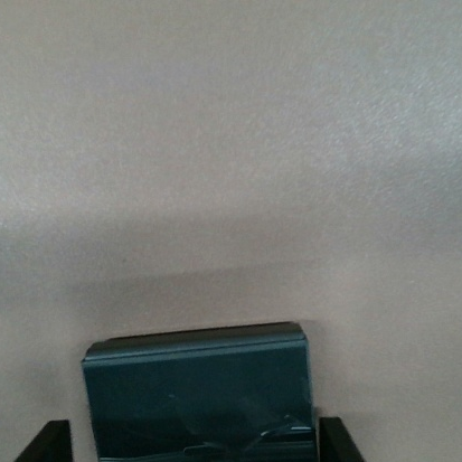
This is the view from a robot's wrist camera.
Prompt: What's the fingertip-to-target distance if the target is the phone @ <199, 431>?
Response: 2.9 centimeters.

